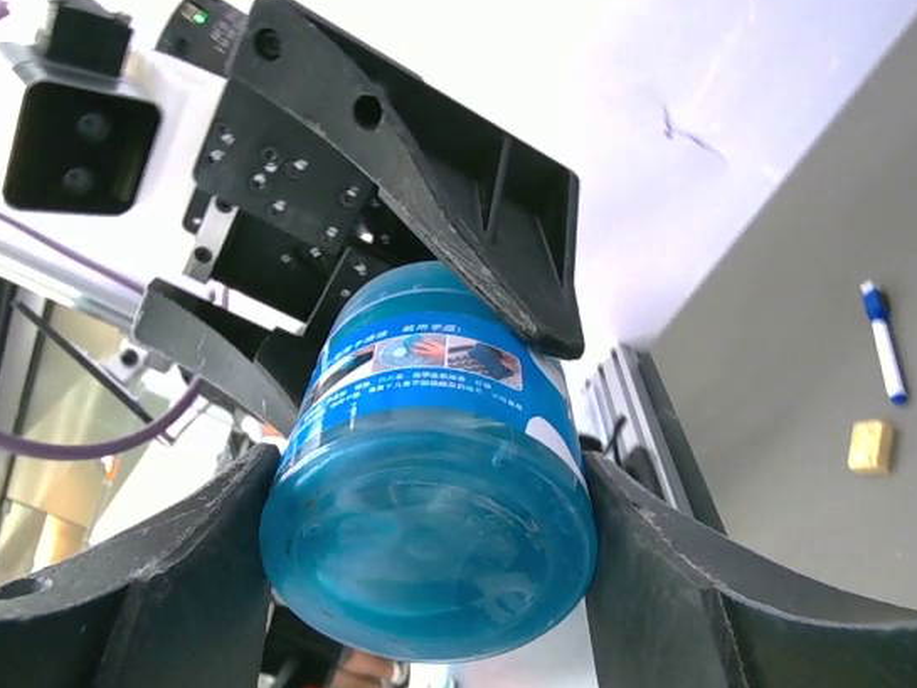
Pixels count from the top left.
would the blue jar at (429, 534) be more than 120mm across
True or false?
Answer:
false
